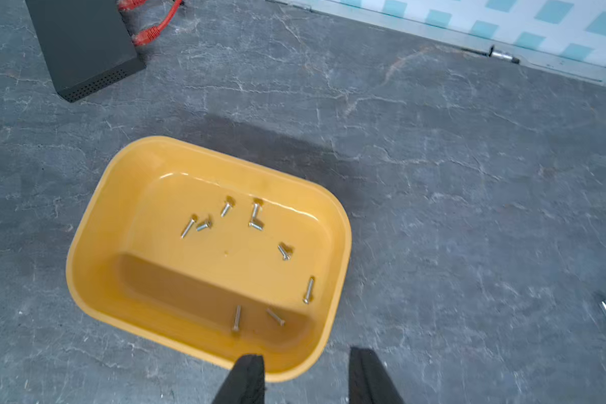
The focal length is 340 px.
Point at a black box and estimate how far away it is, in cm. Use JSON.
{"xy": [82, 31], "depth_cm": 41.6}
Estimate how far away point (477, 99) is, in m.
0.419
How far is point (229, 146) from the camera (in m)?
0.405
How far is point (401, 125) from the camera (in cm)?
41.0
